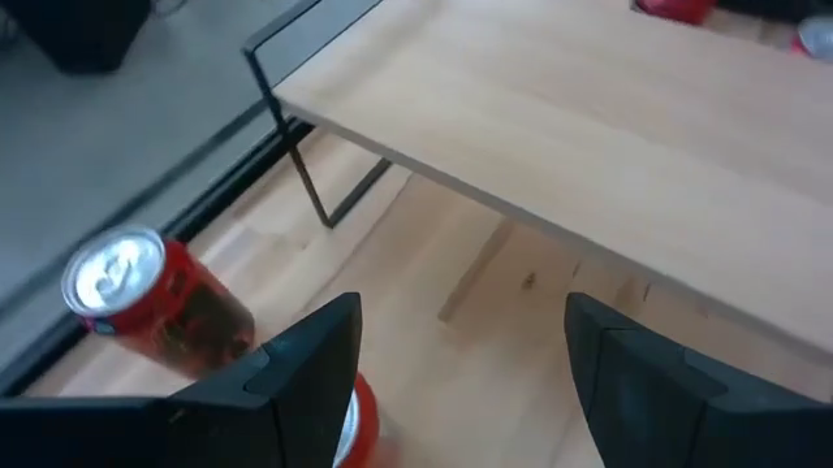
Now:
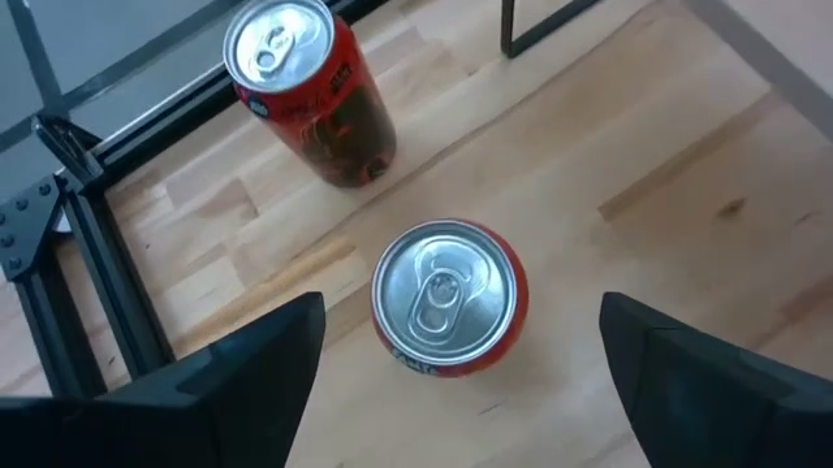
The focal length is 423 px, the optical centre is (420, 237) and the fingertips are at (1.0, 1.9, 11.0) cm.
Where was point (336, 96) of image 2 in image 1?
[178, 299]
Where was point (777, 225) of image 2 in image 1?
[562, 283]
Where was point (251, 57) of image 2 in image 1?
[91, 287]
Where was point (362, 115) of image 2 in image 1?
[211, 307]
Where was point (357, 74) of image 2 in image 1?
[194, 276]
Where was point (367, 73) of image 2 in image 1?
[207, 272]
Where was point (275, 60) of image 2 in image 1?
[113, 283]
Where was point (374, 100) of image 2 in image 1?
[218, 292]
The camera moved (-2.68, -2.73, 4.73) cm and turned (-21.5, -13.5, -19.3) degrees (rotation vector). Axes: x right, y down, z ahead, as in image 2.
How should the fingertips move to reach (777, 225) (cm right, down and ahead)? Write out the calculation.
Same point in image 1: (562, 283)
Lens distortion: small
With the camera's turn undone = (562, 283) rotated by (21.5, 13.5, 19.3) degrees = (687, 189)
Shift in x = 687 - 777 = -90 px
Pixels from centre = 687 - 420 = 267 px
Depth = (focal length * move right - pixels from centre * move ahead) / shift = (423 * (-2.68) - 267 * 4.73) / (-90) = (-1133.64 - 1262.91) / (-90) = -2396.55 / (-90) = 26.6 cm
Right of the camera: about 22.8 cm
Down from the camera: about -0.8 cm
From the fingertips = (right, down, depth) - fingertips = (22.8, -0.8, 26.6) - (1.0, 1.9, 11.0) = (21.8, -2.7, 15.6) cm
Between the fingers? no
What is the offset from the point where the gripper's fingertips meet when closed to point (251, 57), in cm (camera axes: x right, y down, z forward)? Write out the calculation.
Same point in image 1: (91, 287)
Lens distortion: small, but the parallax is too slight for a reliable depth
Depth: about 19.3 cm
Right of the camera = (x - centre x) * depth / focal length = (251 - 420) * 19.3 / 423 = -7.7 cm
Down from the camera = (y - centre y) * depth / focal length = (57 - 237) * 19.3 / 423 = -8.2 cm
From the fingertips = (right, down, depth) - fingertips = (-7.7, -8.2, 19.3) - (1.0, 1.9, 11.0) = (-8.7, -10.1, 8.3) cm
Between the fingers? no
